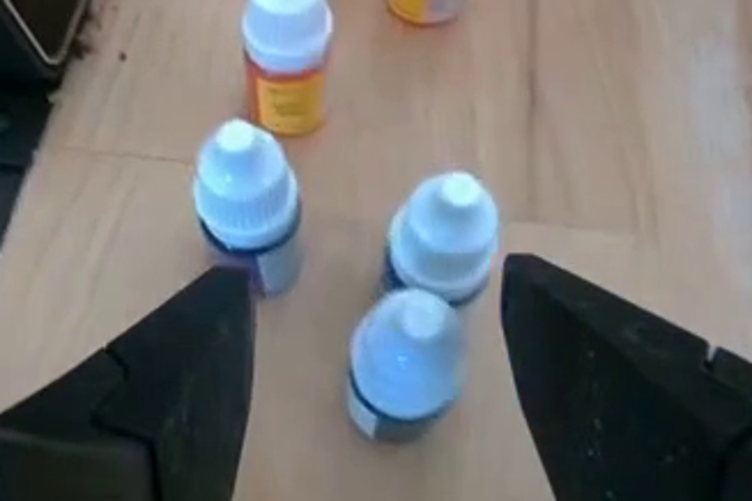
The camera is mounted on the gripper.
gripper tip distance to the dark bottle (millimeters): 12
